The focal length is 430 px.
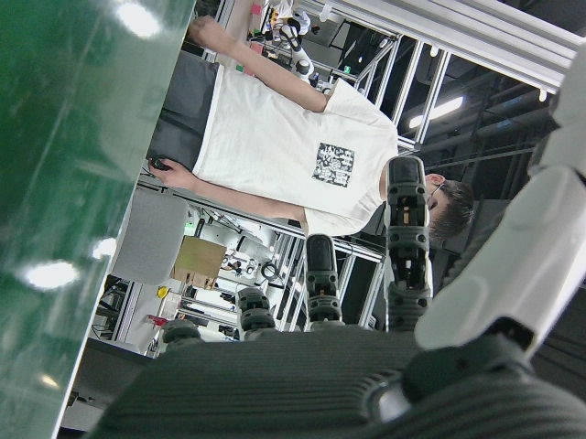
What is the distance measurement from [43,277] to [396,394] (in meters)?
0.138

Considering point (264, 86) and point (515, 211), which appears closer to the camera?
point (515, 211)

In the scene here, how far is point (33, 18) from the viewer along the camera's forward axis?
117 millimetres

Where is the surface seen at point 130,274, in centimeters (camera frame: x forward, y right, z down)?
(184.1, -71.0, 22.7)

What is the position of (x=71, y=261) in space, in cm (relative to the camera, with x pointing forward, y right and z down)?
(17.9, -9.4, 1.6)

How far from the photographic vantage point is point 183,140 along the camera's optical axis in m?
1.206

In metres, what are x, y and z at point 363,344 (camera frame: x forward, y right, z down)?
(0.099, 0.016, 0.028)

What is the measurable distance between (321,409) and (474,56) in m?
0.505

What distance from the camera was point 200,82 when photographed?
1.195 metres

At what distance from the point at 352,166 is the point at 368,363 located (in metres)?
1.221

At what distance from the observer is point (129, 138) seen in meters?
0.206

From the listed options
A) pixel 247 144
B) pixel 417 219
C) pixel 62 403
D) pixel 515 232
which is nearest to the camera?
pixel 515 232

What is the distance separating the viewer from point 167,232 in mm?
1829

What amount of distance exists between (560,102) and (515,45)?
1.523ft

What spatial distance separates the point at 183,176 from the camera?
1.230m

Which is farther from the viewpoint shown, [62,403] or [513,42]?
[513,42]

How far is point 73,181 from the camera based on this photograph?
162 millimetres

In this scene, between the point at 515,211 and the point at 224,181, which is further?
the point at 224,181

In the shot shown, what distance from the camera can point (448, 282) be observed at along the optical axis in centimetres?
9.0

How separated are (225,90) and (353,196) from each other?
1.617 feet

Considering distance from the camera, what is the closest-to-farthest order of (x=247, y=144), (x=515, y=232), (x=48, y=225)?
(x=515, y=232), (x=48, y=225), (x=247, y=144)

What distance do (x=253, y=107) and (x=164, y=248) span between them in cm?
88.1

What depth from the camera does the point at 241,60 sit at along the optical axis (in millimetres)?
1211
